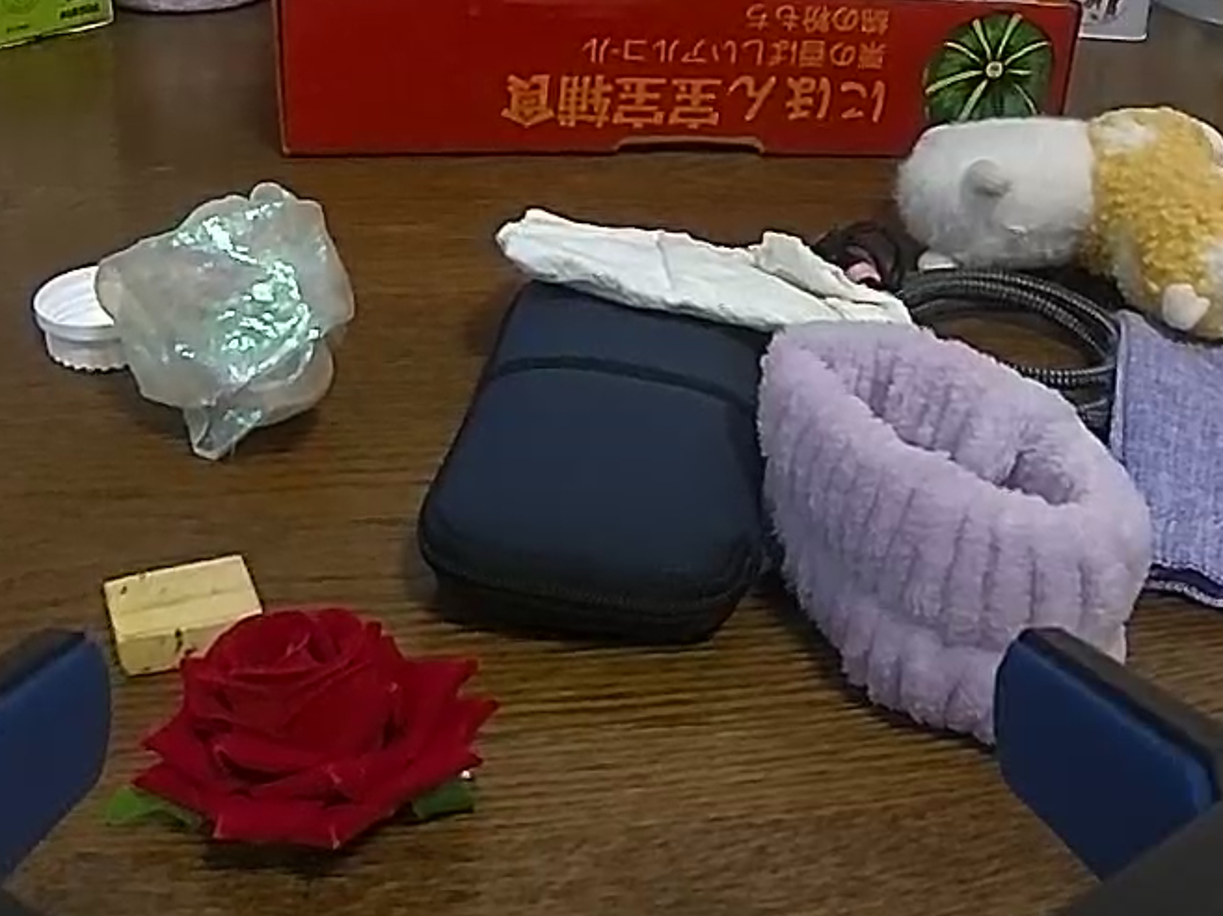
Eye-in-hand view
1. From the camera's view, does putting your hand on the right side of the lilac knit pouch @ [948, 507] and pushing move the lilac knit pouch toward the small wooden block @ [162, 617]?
yes
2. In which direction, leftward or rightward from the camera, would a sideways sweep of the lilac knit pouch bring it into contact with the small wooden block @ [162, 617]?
leftward
